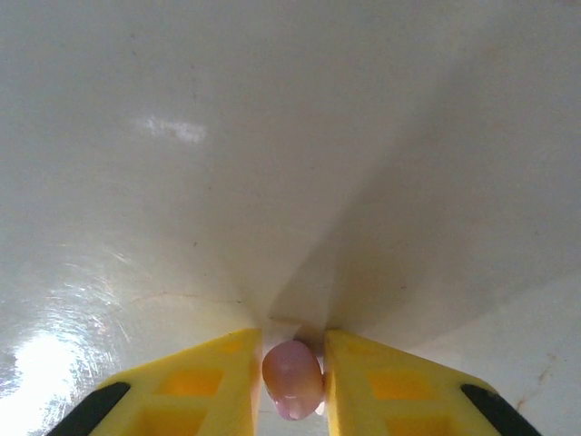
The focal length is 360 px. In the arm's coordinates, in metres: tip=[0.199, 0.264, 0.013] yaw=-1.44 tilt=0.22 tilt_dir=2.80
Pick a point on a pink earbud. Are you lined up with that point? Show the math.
Pink earbud: pixel (292, 380)
Spot straight below the gripper: (293, 345)
Offset right in the image ≈ 0.001 m
Offset up in the image ≈ 0.000 m
Image right, in the arm's axes = (cos(yaw), sin(yaw)) = (cos(-1.44), sin(-1.44)) = (0.130, -0.991)
Image up, in the arm's axes = (-sin(yaw), cos(yaw)) = (0.991, 0.130)
Move = offset right · image right + offset up · image up = 0.001 · (0.130, -0.991) + 0.000 · (0.991, 0.130) = (0.000, -0.001) m
Target = tip + move = (0.199, 0.264) + (0.000, -0.001) = (0.199, 0.263) m
Distance to move = √(0.000² + (-0.001)²) = 0.001 m
Lined up (within 0.02 m)? 0.001 < 0.02, so yes
